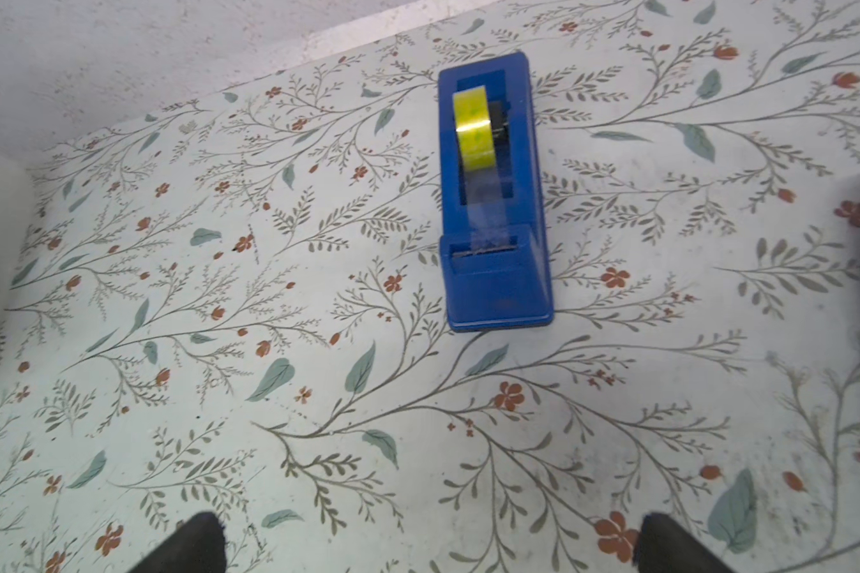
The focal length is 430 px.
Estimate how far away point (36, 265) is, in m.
0.412
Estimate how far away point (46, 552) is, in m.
0.257
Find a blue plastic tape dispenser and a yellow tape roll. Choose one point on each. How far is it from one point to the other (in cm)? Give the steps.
Blue plastic tape dispenser: at (495, 244), depth ≈ 20.2 cm
Yellow tape roll: at (473, 127), depth ≈ 23.3 cm
Difference in the image plane ≈ 6.4 cm
Depth difference = 23.3 - 20.2 = 3.1 cm
Straight-line distance = √(difference in the image plane² + depth difference²) = √(6.4² + 3.1²) = 7.1 cm
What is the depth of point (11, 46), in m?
0.471
